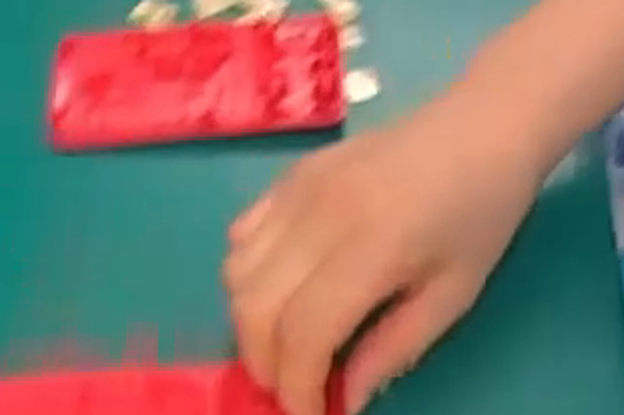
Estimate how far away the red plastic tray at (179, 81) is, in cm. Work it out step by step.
Endpoints: (49, 95), (344, 68)
True size ≈ 12.4 cm
Size in the image = √((344 - 49)² + (95 - 68)²) = 296 px
Focal length ≈ 1190 px
Distance = focal length · true size / size in the image = 1190 · 12.4 / 296 = 49.9 cm
